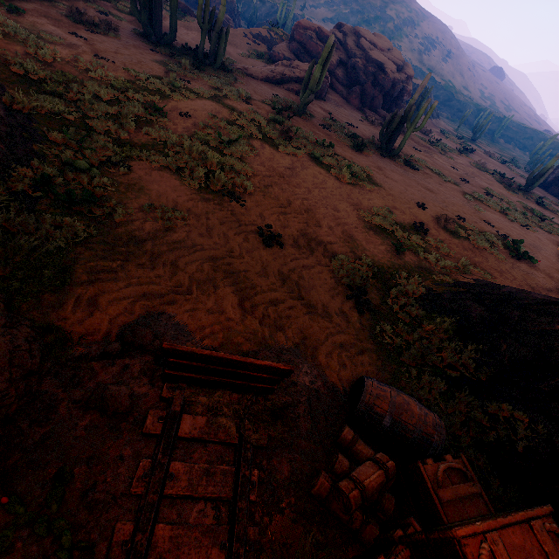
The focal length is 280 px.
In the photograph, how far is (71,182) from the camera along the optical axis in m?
5.18

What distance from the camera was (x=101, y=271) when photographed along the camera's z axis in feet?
13.1

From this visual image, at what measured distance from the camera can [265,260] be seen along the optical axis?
5.61 meters

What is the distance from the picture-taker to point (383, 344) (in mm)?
4918

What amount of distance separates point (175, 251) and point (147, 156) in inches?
133

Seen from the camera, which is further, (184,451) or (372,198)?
(372,198)

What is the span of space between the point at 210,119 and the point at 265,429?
10589mm

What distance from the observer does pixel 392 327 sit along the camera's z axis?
17.7 feet

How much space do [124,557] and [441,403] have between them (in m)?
4.18

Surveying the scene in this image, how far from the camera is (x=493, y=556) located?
5.99 ft

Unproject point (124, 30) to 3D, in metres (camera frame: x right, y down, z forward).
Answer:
(-8.31, -13.37, 14.98)

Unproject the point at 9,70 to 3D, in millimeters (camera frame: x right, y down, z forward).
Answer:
(-7039, -5447, 7277)

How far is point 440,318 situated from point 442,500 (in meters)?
3.62

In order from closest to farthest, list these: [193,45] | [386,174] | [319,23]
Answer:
1. [386,174]
2. [193,45]
3. [319,23]

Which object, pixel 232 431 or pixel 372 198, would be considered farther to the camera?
pixel 372 198

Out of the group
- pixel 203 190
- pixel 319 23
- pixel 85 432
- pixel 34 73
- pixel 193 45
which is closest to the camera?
pixel 85 432

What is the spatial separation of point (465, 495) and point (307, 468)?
1508 mm

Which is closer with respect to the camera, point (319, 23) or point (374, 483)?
point (374, 483)

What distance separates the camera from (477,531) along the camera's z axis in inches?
74.2

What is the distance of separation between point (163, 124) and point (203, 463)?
915cm

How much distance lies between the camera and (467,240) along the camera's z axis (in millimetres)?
10477

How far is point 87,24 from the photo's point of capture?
42.7ft

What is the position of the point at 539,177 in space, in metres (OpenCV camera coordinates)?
(20.50, -8.03, 22.05)
